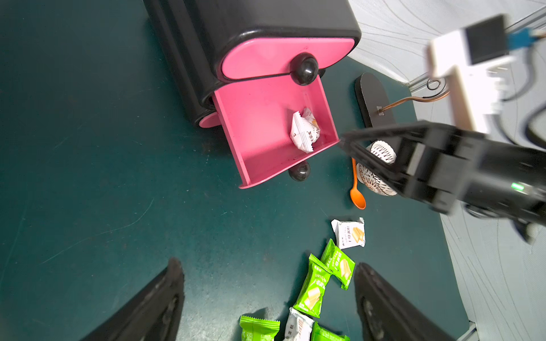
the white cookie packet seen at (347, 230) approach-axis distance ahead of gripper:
8.5 in
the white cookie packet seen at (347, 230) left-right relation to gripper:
right
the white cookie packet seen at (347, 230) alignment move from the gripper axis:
5.9 in to the right / 7.2 in down
